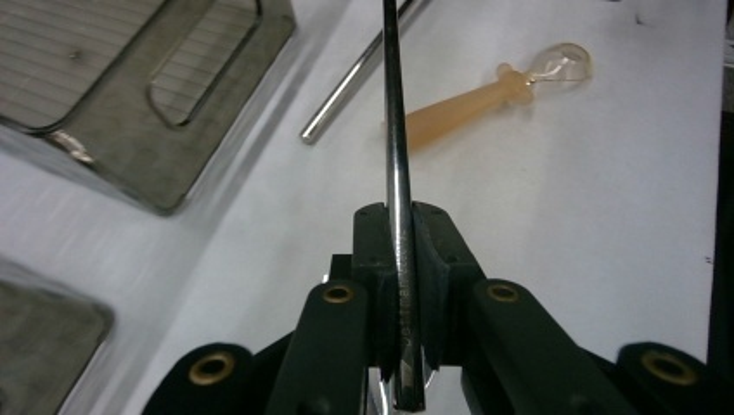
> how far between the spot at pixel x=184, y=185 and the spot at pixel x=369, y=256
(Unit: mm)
About 148 millimetres.
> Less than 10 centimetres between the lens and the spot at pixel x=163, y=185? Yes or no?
No.
